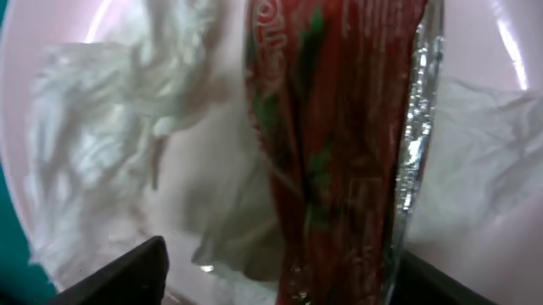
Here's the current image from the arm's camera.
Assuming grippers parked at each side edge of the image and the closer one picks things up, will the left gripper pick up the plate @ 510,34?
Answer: no
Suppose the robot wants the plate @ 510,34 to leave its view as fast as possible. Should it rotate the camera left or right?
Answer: left
